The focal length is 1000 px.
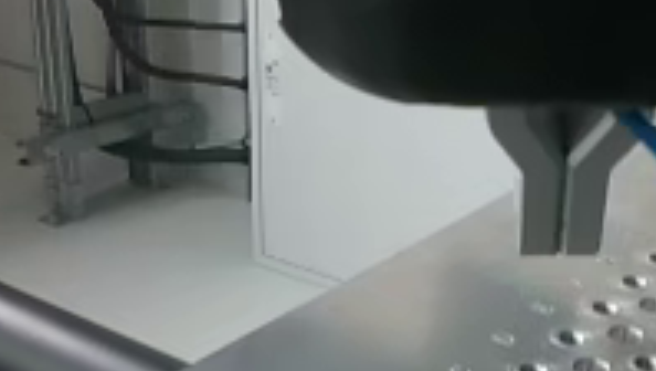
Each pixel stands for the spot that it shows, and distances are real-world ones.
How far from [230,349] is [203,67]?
186.6 centimetres

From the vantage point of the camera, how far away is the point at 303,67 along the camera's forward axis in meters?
1.657

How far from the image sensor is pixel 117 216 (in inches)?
80.13

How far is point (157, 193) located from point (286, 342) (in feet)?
6.376

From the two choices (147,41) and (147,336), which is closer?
(147,336)

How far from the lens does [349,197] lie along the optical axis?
1.667m

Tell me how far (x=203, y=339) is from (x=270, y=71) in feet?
1.480

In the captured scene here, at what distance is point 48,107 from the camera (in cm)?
198.2

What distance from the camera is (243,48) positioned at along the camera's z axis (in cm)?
198.0

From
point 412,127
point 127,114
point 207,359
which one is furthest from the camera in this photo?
point 127,114

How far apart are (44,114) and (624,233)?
5.910 ft

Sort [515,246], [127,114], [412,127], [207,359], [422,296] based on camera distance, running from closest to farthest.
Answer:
1. [207,359]
2. [422,296]
3. [515,246]
4. [412,127]
5. [127,114]

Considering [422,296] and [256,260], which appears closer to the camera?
[422,296]

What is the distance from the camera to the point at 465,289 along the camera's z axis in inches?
10.35

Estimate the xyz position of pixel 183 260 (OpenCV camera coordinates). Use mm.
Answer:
(-252, 132, 1852)

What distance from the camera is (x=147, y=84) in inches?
83.36

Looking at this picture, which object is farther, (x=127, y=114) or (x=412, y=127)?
(x=127, y=114)

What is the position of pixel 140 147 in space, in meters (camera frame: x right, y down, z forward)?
(-0.370, -0.077, 2.106)

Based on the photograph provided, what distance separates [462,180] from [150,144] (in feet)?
2.722

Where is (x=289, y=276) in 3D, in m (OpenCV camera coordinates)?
(-0.065, 0.159, 1.790)

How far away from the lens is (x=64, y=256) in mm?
1865

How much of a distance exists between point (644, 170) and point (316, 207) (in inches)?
54.15

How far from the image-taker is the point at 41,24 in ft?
6.323
